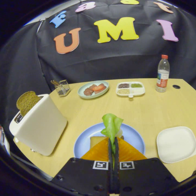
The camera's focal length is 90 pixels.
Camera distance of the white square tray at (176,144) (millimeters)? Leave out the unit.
142
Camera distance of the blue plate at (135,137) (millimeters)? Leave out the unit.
208
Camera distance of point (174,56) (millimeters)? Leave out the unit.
472
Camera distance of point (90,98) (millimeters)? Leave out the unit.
479
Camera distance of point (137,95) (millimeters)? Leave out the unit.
417
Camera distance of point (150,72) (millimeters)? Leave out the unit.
655
